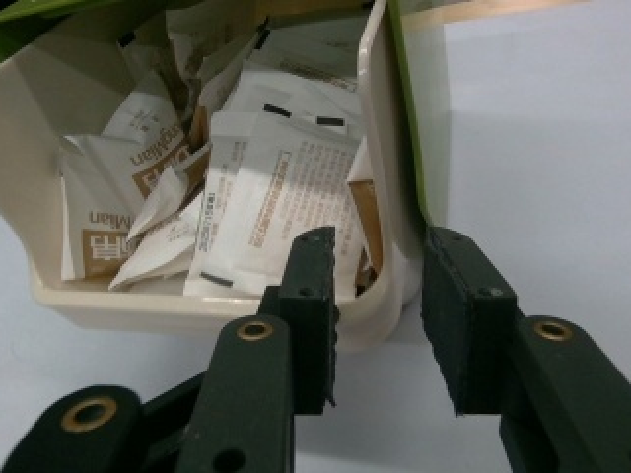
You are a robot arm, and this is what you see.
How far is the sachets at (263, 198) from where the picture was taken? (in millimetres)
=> 146 mm
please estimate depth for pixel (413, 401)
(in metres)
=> 0.151 m
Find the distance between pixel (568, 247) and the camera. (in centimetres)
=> 17.2 cm
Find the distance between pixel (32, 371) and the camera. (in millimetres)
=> 220 mm
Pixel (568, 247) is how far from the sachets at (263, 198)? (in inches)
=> 5.0 in
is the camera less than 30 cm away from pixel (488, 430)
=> yes
